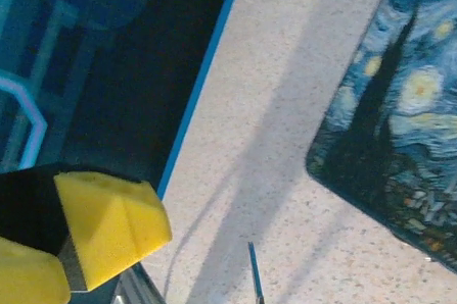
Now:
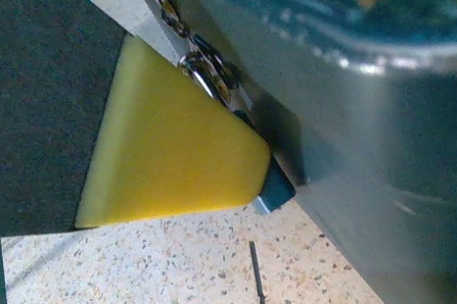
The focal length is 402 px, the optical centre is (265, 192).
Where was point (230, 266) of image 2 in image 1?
out of view
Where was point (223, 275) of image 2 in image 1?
out of view
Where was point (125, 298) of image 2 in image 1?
out of view
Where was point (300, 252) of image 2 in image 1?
out of view
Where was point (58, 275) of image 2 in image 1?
out of view
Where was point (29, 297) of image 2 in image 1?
out of view
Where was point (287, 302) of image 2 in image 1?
out of view
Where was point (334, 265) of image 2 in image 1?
out of view
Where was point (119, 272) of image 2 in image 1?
out of view
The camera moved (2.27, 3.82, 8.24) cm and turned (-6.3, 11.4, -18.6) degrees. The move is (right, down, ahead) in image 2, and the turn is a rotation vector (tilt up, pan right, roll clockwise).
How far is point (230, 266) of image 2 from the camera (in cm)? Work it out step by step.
Same point in image 1: out of view, so can't triangulate
Estimated depth ≈ 17.1 cm
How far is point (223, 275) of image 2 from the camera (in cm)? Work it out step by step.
Same point in image 1: out of view, so can't triangulate
Estimated depth ≈ 17.1 cm
